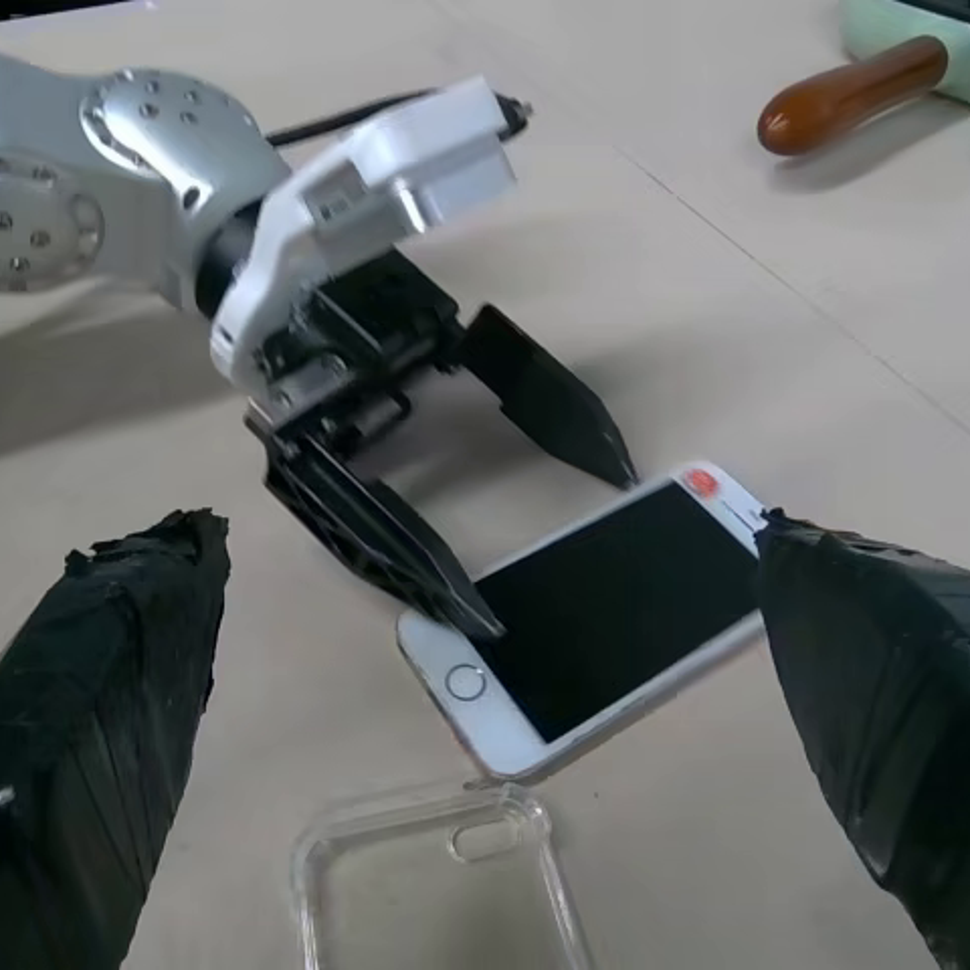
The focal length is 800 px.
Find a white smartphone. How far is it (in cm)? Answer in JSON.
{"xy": [631, 601], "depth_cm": 22.2}
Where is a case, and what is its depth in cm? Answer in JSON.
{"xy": [421, 878], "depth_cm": 18.2}
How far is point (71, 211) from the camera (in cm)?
21.9
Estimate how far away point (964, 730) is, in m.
0.06
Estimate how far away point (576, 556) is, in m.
0.23
